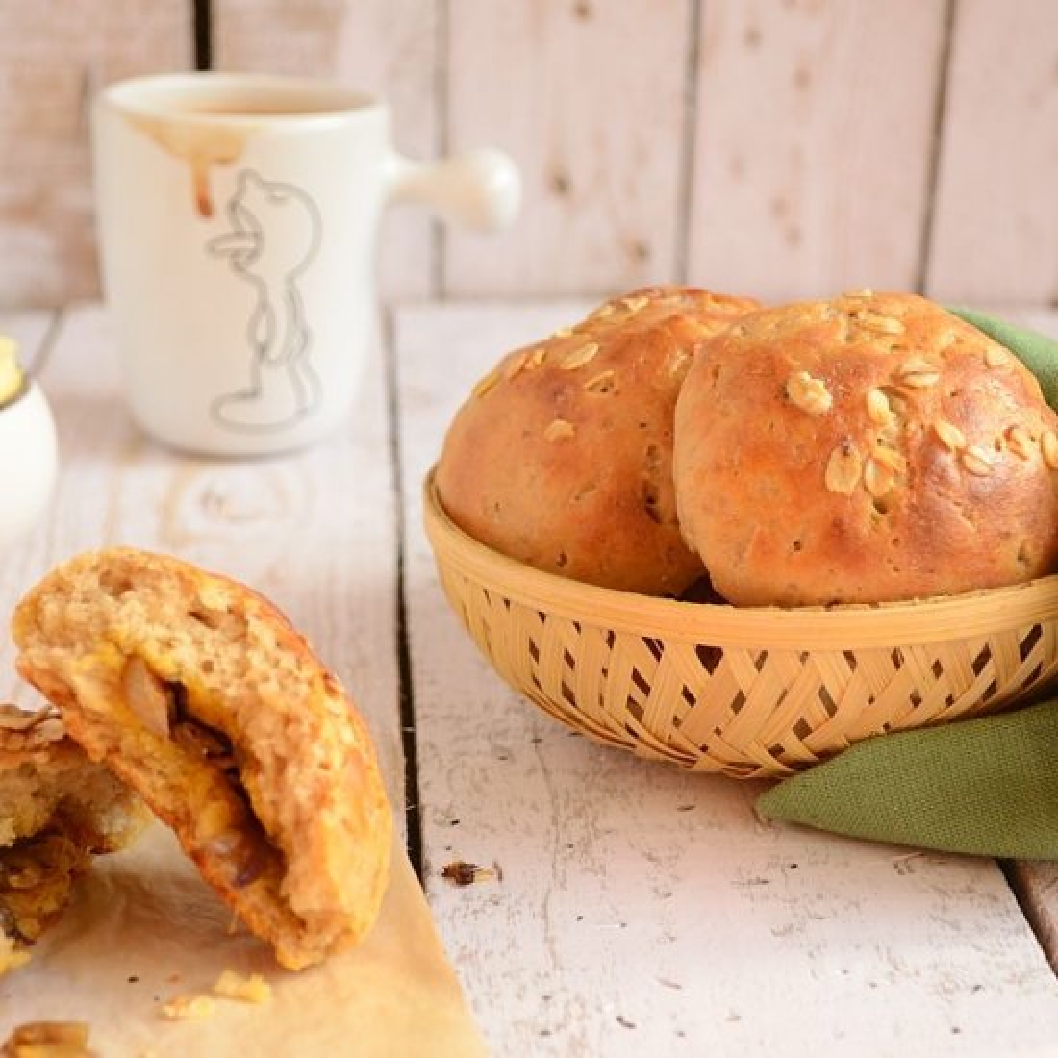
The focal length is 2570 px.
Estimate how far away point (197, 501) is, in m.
0.728
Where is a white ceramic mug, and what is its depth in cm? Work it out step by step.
Pixel: (254, 247)
Endpoints: (166, 443), (331, 85)
Size in the image = √((331 - 166)² + (443 - 85)²) = 394 px
Actual size ≈ 11.5 cm
Distance = focal length × actual size / size in the image = 2570 × 11.5 / 394 = 75.0 cm
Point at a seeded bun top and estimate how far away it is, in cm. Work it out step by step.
Pixel: (587, 445)
Endpoints: (522, 560), (672, 287)
Size in the image = √((672 - 522)² + (560 - 287)²) = 311 px
Actual size ≈ 6.8 cm
Distance = focal length × actual size / size in the image = 2570 × 6.8 / 311 = 56.2 cm
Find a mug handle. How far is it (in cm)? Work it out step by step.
Pixel: (460, 187)
Endpoints: (387, 176), (520, 195)
Size in the image = √((520 - 387)² + (195 - 176)²) = 134 px
Actual size ≈ 4.0 cm
Distance = focal length × actual size / size in the image = 2570 × 4.0 / 134 = 76.7 cm
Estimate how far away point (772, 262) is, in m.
0.929
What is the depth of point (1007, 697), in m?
0.555
